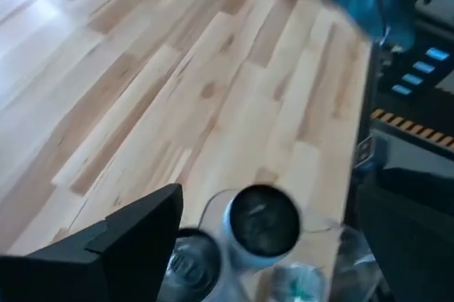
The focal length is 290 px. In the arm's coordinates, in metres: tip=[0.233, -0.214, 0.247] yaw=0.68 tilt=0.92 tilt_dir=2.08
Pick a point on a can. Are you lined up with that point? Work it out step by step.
Can: at (198, 273)
Where the gripper would land, going straight down: (229, 253)
Error right in the image ≈ -0.019 m
Error up in the image ≈ -0.013 m
Image right, in the arm's axes = (cos(yaw), sin(yaw)) = (cos(0.68), sin(0.68)) = (0.778, 0.629)
Image up, in the arm's axes = (-sin(yaw), cos(yaw)) = (-0.629, 0.778)
Move = error right * image right + error up * image up = -0.019 * (0.778, 0.629) + (-0.013) * (-0.629, 0.778) = (-0.007, -0.022) m
Goal = tip + move = (0.233, -0.214) + (-0.007, -0.022) = (0.226, -0.236) m
Distance to move = sqrt((-0.007)^2 + (-0.022)^2) = 0.023 m
Lined up (within 0.02 m)? 0.023 >= 0.02, so no
